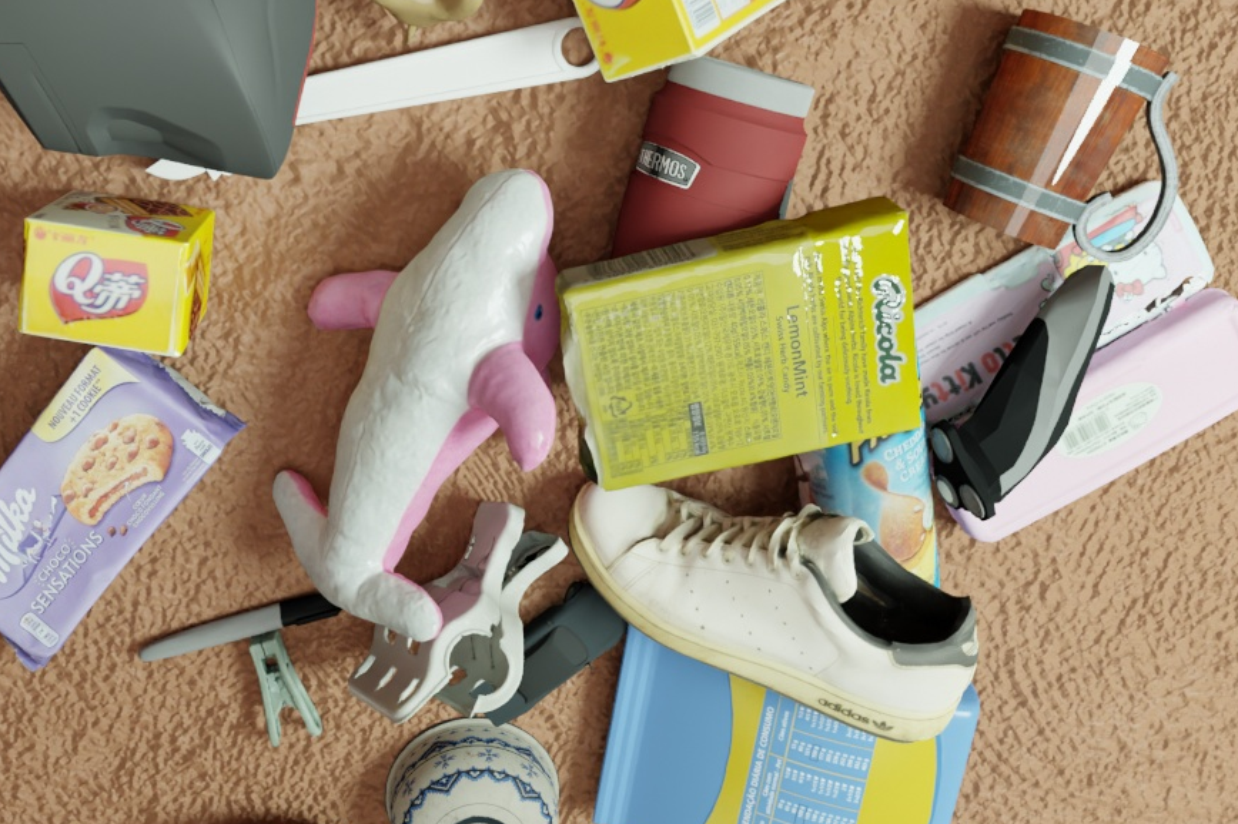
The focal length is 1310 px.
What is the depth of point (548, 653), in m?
0.801
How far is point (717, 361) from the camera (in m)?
0.656
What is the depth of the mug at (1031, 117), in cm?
71.5
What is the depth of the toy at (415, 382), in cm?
73.7
